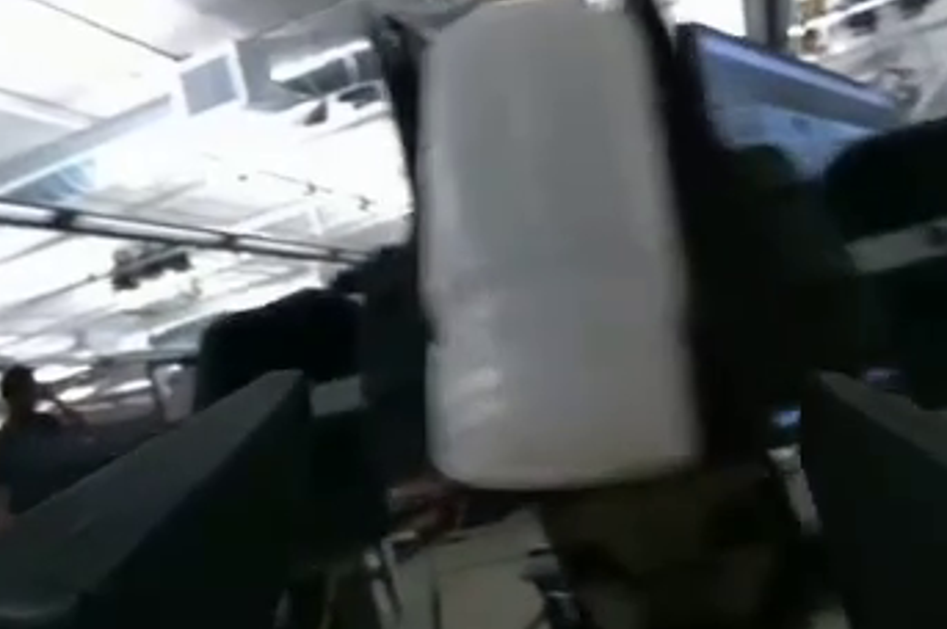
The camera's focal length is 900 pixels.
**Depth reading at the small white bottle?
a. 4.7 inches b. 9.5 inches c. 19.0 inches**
a

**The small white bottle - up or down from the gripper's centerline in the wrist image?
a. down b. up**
b

